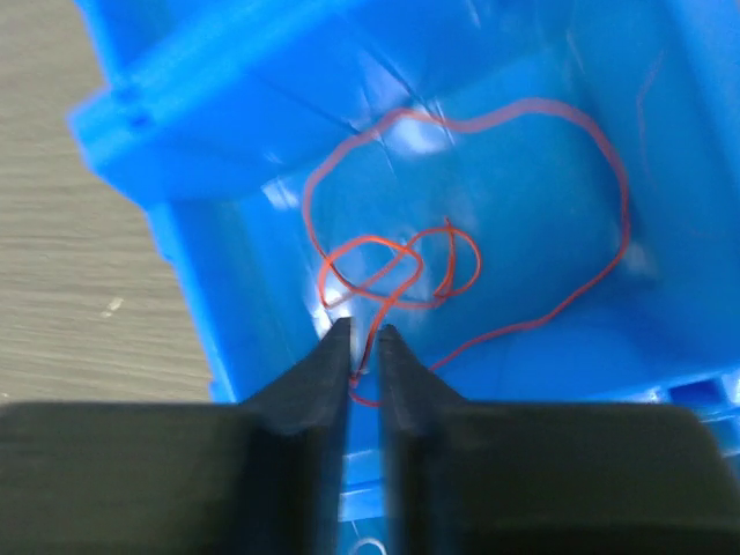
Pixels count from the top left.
> How far would the fingers have to move in a straight line to touch the blue bin at pixel (227, 98)?
a. 62 mm
b. 95 mm
c. 145 mm
b.
